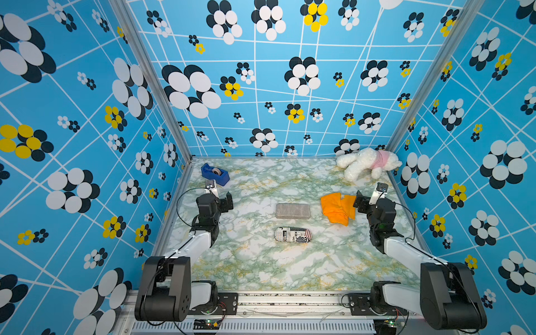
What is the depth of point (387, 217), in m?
0.66
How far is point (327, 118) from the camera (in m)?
1.08
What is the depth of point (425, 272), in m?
0.45
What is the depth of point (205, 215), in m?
0.69
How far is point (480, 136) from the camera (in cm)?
69.9
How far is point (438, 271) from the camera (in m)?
0.44
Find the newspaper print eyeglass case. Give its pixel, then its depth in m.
(286, 234), 0.885 m
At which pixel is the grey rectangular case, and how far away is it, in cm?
(294, 211), 96.6 cm
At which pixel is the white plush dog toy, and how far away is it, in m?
(375, 161), 1.083 m
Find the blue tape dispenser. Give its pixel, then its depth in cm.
(217, 175), 107.0 cm
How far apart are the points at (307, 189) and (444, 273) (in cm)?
67.0
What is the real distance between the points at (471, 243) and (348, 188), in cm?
50.2
